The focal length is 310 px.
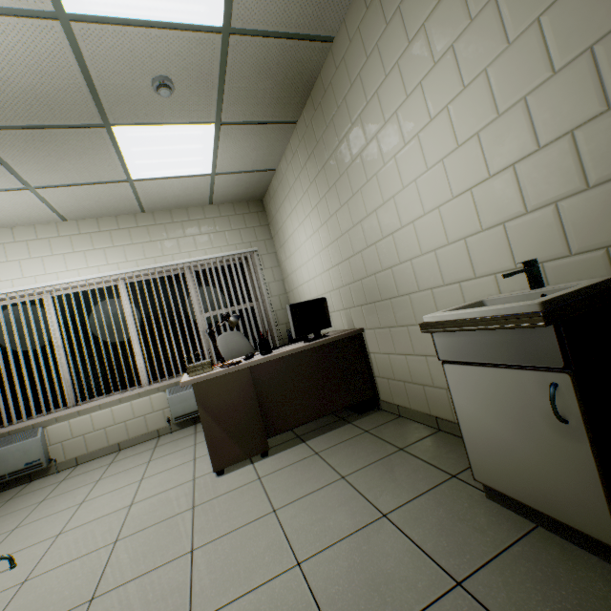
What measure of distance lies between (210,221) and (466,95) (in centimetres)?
415

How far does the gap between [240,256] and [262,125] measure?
2154 millimetres

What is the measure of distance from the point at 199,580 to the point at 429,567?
1.11 m

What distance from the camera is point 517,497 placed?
1.35 metres

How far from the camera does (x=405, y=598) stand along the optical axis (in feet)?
3.84

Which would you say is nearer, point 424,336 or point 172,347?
point 424,336

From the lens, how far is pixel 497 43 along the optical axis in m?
1.44

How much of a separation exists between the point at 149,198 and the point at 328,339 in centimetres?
328

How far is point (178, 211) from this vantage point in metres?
4.85

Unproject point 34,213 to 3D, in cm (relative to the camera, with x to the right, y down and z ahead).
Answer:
(-346, -118, 391)

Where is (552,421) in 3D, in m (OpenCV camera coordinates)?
(0.92, 0.43, 1.14)

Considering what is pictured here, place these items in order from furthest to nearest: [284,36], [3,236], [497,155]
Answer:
[3,236] → [284,36] → [497,155]

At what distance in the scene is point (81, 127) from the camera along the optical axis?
9.05 feet

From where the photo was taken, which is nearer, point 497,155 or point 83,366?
point 497,155

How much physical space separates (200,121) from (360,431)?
3.38 m

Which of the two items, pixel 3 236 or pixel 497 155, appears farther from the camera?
pixel 3 236

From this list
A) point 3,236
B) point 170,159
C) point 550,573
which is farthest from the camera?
point 3,236

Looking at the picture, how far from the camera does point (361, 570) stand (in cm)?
134

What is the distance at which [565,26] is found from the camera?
1.20m

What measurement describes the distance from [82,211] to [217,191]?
5.96ft

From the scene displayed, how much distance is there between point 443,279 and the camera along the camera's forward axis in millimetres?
2057

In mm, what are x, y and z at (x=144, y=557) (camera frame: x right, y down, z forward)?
(-955, 1493, 1813)

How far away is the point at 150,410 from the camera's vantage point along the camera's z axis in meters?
4.39
